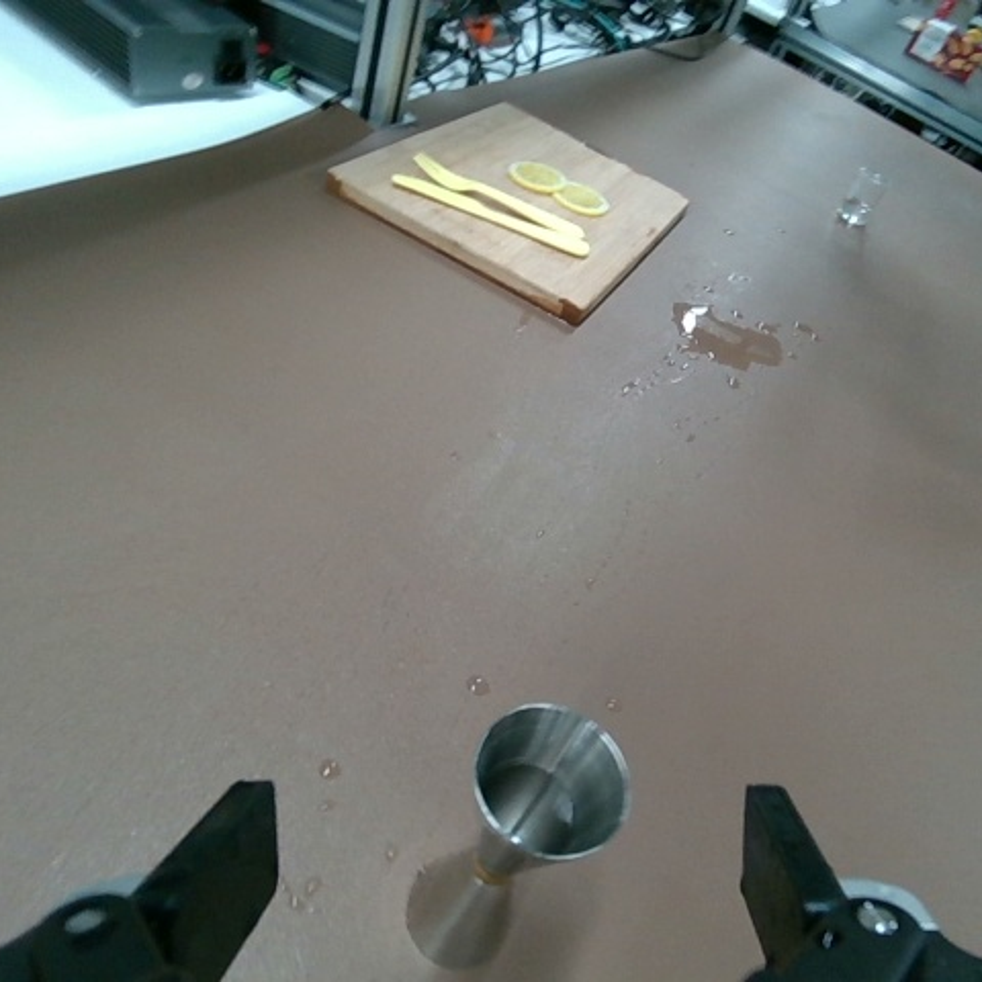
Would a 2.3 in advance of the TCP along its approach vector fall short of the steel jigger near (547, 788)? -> yes
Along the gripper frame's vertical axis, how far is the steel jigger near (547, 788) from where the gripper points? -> down by 1.5 in
